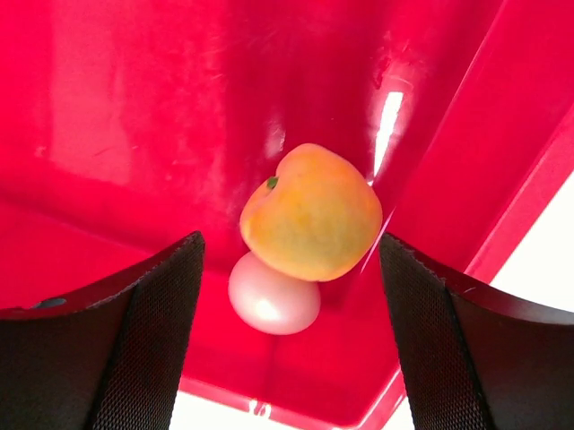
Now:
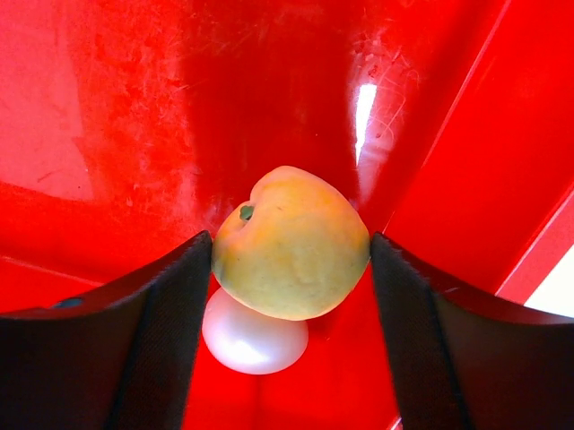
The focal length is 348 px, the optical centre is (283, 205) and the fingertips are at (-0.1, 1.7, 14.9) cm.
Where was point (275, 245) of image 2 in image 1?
[295, 207]
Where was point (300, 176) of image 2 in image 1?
[320, 150]
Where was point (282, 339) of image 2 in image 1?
[297, 301]
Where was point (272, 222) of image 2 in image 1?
[293, 187]
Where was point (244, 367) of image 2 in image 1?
[262, 326]
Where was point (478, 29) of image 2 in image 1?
[478, 25]
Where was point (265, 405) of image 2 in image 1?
[278, 364]
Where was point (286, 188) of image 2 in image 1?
[307, 159]
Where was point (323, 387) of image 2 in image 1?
[333, 352]
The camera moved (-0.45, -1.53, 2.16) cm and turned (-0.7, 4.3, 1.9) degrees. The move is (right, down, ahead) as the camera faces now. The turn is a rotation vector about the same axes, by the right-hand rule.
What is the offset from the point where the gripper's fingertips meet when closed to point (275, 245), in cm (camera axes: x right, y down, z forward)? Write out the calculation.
In image 1: (295, 207)
Lens distortion: small
Corrected for the turn = (295, 207) rotated by (0.7, -4.3, -1.9) degrees = (269, 203)
Parallax in y = 203 - 245 = -42 px
Pixels from centre = 203 - 205 = -2 px
Depth = (focal length · move down - pixels from centre · move ahead) / parallax = (348 · (-1.53) - (-2) · 2.16) / (-42) = (-532.44 - (-4.32)) / (-42) = -528.12 / (-42) = 12.6 cm
Right of the camera = (x - centre x) · depth / focal length = (275 - 283) · 12.6 / 348 = -0.3 cm
Down from the camera = (y - centre y) · depth / focal length = (245 - 205) · 12.6 / 348 = 1.4 cm
Offset = (right, down, depth) - fingertips = (-0.3, 1.4, 12.6) - (-0.1, 1.7, 14.9) = (-0.2, -0.3, -2.3) cm
Is that point where the fingertips would close? no
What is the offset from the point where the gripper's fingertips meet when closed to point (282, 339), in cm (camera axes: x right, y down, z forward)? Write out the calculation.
In image 1: (297, 301)
Lens distortion: small
Corrected for the turn = (297, 301) rotated by (0.7, -4.3, -1.9) degrees = (274, 296)
Parallax in y = 296 - 339 = -43 px
Pixels from centre = 296 - 205 = 91 px
Depth = (focal length · move down - pixels from centre · move ahead) / parallax = (348 · (-1.53) - 91 · 2.16) / (-43) = (-532.44 - 196.56) / (-43) = -729 / (-43) = 17.0 cm
Right of the camera ≈ 0.0 cm
Down from the camera ≈ 6.7 cm
Offset = (right, down, depth) - fingertips = (0.0, 6.7, 17.0) - (-0.1, 1.7, 14.9) = (0.1, 5.0, 2.1) cm
Is that point where the fingertips would close? no
